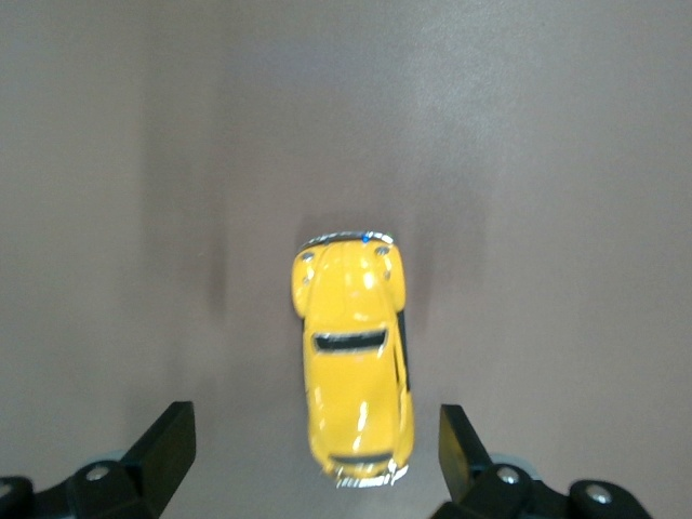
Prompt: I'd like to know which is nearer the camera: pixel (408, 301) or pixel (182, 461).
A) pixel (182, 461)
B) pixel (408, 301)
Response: A

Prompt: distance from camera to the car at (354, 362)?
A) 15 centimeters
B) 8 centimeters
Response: A

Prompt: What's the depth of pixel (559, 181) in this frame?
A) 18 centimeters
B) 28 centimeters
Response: A

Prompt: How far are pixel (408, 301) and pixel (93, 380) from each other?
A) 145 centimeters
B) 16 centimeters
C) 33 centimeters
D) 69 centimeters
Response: B

